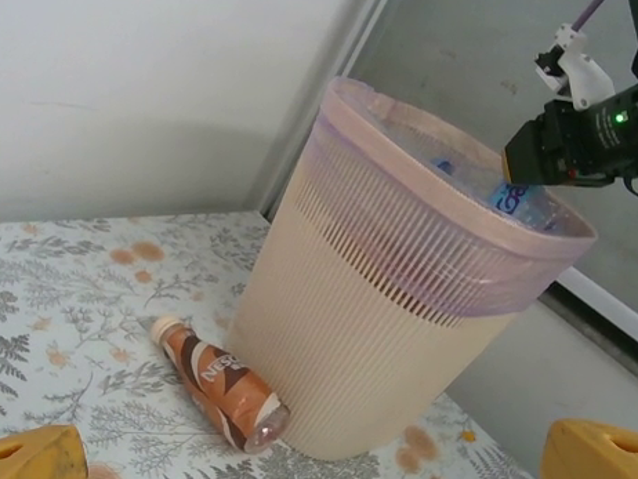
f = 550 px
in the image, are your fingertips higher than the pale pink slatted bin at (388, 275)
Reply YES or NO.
NO
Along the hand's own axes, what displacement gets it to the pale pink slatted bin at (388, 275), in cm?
right by 6.2 cm, down by 12.9 cm and forward by 30.5 cm
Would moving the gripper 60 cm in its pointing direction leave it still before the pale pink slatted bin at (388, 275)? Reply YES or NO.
NO
